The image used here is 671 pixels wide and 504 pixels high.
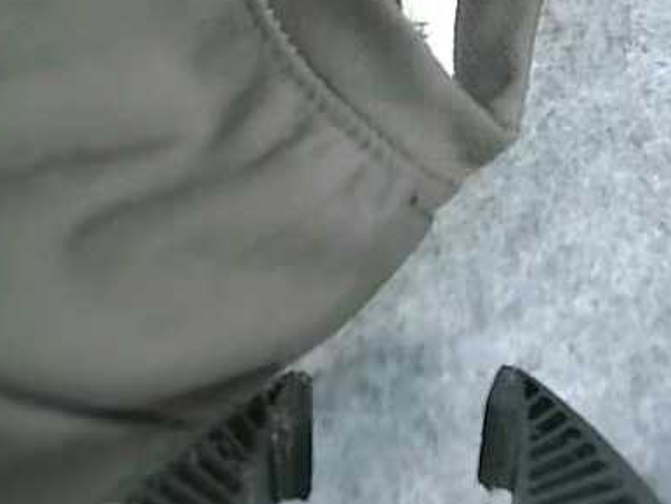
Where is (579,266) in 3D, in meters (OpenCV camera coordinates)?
(0.046, 0.003, 0.146)

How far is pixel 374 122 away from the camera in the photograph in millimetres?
127

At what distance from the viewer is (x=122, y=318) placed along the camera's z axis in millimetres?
123

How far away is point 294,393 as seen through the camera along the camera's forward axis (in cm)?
12.1

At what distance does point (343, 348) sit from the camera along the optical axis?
0.476 ft

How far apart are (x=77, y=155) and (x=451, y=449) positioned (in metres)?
0.080

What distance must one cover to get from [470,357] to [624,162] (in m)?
0.048

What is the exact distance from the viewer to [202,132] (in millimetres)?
127

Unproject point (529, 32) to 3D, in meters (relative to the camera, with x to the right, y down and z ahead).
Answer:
(0.034, -0.038, 0.136)

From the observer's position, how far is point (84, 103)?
0.406 feet

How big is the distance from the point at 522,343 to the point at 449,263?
0.020 m

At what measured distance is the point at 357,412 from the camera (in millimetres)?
143

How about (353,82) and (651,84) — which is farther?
(651,84)

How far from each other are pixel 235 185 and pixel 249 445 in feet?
0.133

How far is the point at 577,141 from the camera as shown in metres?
0.150

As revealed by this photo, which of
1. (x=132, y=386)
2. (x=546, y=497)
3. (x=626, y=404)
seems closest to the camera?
(x=546, y=497)

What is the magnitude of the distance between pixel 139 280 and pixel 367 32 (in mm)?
53

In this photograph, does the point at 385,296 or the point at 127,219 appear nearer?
the point at 127,219

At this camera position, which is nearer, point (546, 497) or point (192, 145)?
point (546, 497)

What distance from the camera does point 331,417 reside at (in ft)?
0.469

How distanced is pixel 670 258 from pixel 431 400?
5.3 centimetres

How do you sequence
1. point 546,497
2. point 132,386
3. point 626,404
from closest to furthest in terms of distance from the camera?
point 546,497, point 132,386, point 626,404

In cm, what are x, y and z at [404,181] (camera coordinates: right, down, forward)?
(1.1, -1.2, 12.8)
